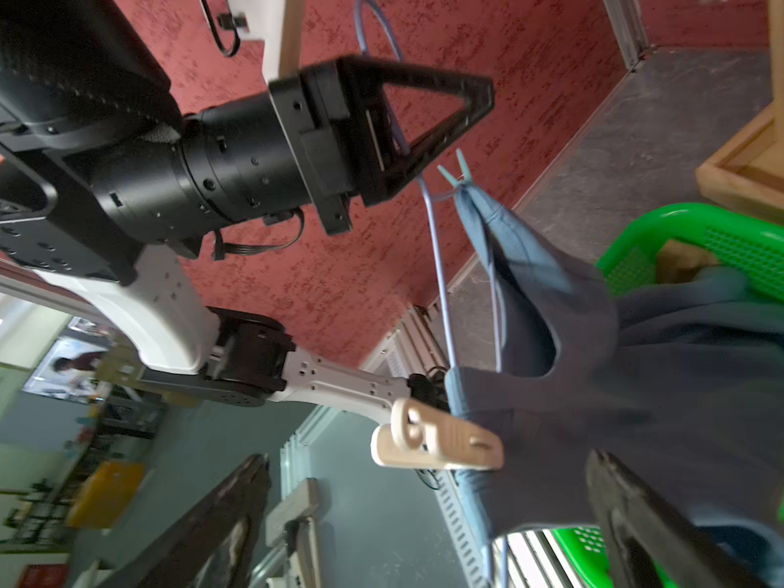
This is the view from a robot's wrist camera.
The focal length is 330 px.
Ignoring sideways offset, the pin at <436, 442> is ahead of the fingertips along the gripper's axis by 0.025 meters.
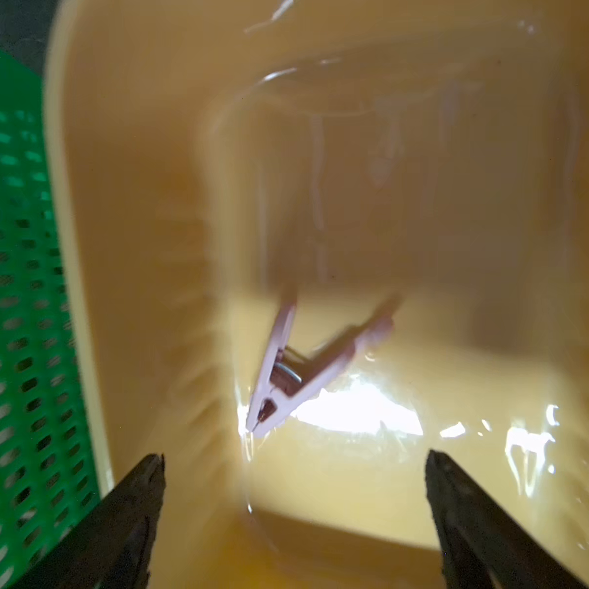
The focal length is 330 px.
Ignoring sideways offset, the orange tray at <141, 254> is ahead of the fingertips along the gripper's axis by 0.042 meters.
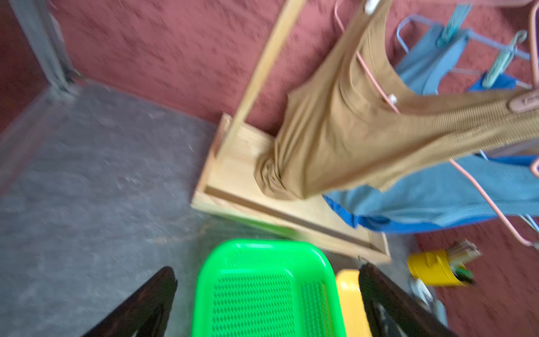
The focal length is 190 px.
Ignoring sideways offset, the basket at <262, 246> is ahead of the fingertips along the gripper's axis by 0.183 meters.
